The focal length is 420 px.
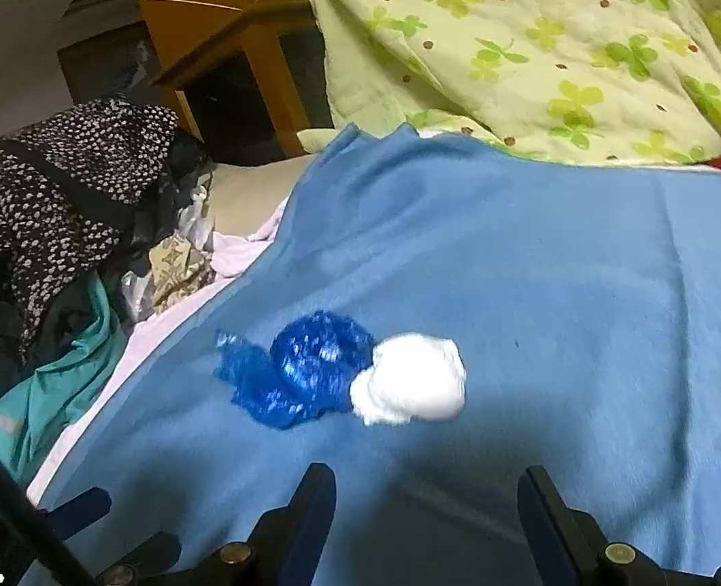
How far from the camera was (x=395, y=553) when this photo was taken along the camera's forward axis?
0.556ft

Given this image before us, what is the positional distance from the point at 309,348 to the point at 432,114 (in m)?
0.686

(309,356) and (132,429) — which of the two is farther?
(132,429)

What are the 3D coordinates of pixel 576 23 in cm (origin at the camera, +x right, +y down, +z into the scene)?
(36.5, -52.6, 58.6)

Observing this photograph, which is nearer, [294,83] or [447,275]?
[447,275]

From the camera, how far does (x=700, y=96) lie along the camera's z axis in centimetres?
45.8

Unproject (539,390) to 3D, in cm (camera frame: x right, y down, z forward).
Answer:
(10.2, 5.4, 21.8)

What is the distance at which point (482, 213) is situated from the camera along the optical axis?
0.451 metres

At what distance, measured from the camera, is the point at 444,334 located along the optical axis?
293 millimetres

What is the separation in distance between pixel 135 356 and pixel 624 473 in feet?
1.868

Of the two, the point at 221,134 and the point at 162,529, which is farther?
the point at 221,134

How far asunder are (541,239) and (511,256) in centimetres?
3.8

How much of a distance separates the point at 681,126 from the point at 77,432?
3.190ft

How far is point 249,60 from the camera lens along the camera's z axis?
0.844 metres

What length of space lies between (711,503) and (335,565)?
180 mm

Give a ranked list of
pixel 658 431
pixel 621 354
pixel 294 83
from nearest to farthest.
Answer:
pixel 658 431
pixel 621 354
pixel 294 83

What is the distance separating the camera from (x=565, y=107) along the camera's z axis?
0.583 metres

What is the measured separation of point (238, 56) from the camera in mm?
844

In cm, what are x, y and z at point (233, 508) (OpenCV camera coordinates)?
(-8.5, 13.2, 23.2)

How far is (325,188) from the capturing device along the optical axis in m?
0.558

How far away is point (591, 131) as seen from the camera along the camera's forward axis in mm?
577

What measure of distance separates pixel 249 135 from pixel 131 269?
19.07 inches

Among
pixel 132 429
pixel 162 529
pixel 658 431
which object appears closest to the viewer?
pixel 658 431
